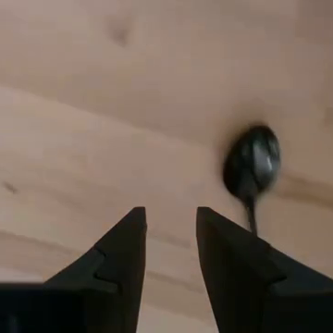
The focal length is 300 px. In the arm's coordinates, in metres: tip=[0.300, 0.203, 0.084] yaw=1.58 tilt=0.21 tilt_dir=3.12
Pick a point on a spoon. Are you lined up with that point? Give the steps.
Spoon: pixel (251, 166)
Where the gripper would land: (159, 173)
Gap right in the image: about 0.057 m
Gap up in the image: about 0.006 m
Image right, in the arm's axes = (cos(yaw), sin(yaw)) = (cos(1.58), sin(1.58)) = (-0.009, 1.000)
Image up, in the arm's axes = (-sin(yaw), cos(yaw)) = (-1.000, -0.009)
Move = gap right * image right + gap up * image up = 0.057 * (-0.009, 1.000) + 0.006 * (-1.000, -0.009) = (-0.007, 0.057) m
New position = tip + move = (0.300, 0.203) + (-0.007, 0.057) = (0.293, 0.260) m
Length of the move = sqrt((-0.007)^2 + 0.057^2) = 0.057 m
Lined up (within 0.02 m)? 0.057 >= 0.02, so no
